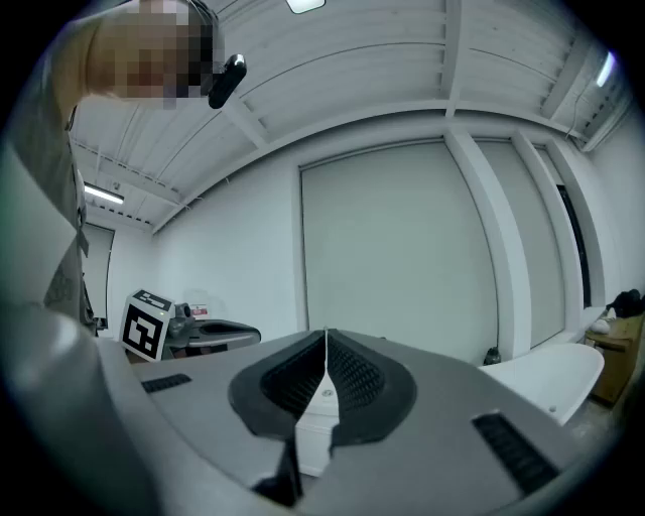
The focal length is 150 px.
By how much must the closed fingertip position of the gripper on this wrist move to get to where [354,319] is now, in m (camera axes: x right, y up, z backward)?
(0.217, -0.418, -0.977)

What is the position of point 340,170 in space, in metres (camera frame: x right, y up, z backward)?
(0.133, 0.823, -1.335)

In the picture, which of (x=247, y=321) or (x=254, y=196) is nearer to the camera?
(x=247, y=321)

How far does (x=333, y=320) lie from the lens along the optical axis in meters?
1.124

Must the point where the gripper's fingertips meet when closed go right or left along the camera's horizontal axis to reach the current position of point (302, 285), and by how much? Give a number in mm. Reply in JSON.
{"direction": "left", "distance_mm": 181}

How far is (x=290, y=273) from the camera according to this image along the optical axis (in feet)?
3.678

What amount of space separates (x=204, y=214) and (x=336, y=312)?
2.085 m

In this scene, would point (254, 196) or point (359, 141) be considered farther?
point (254, 196)

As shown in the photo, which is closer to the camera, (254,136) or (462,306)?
(462,306)

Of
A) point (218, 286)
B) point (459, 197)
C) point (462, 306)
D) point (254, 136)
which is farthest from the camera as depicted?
point (218, 286)

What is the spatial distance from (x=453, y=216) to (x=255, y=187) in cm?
184.5

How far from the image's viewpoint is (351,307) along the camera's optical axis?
1.105 m

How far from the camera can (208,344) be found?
167 millimetres

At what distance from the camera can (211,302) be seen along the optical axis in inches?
53.82

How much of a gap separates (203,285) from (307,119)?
2077 mm

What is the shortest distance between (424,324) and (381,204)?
982mm

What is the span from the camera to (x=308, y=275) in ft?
4.084

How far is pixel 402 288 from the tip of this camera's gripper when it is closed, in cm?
109.0

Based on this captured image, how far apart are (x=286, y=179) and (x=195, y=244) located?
1.523m

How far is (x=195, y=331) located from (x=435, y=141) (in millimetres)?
2009

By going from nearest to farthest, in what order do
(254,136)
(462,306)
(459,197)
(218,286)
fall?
(462,306) < (459,197) < (254,136) < (218,286)

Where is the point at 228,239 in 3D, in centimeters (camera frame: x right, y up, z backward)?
(-101.9, 18.6, -142.2)

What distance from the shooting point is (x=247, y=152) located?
132.4 cm

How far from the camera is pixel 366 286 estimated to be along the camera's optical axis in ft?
3.614

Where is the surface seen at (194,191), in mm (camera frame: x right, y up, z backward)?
(-1831, 904, -1623)

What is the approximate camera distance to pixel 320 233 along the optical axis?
128.1 cm

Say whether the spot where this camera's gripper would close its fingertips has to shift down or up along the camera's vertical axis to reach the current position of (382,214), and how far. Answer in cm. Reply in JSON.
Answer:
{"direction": "up", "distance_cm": 39.8}
